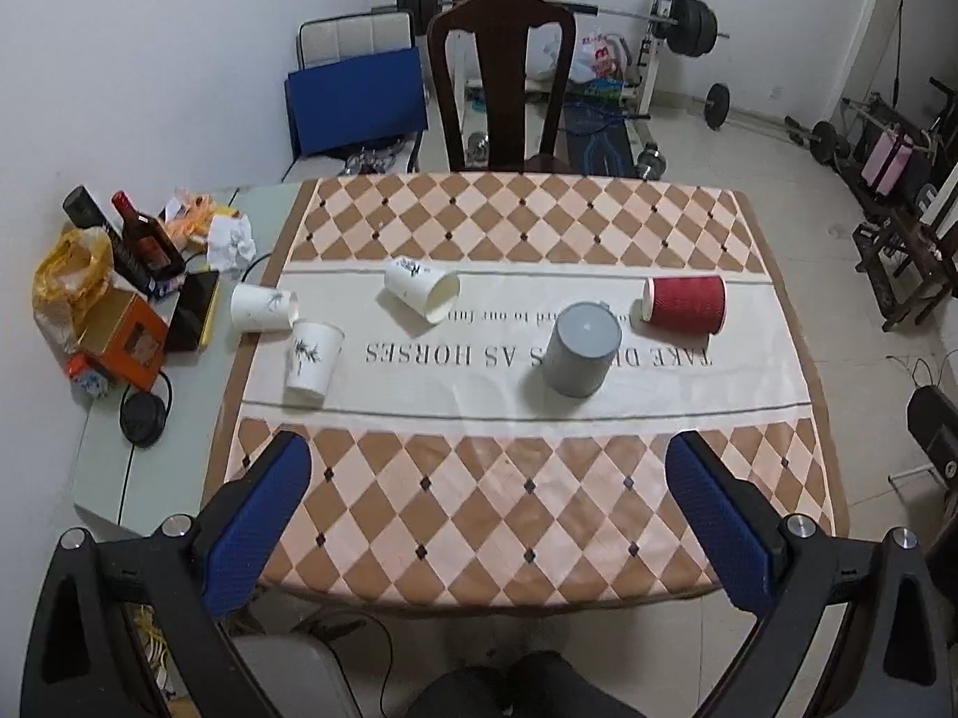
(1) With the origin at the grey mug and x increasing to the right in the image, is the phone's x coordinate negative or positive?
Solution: Negative
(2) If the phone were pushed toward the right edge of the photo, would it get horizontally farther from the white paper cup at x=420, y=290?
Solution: No
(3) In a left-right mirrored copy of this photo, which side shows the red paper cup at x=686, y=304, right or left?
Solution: Left
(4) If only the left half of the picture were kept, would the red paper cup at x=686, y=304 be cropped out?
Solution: Yes
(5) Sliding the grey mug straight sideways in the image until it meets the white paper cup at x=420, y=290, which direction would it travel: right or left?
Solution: Left
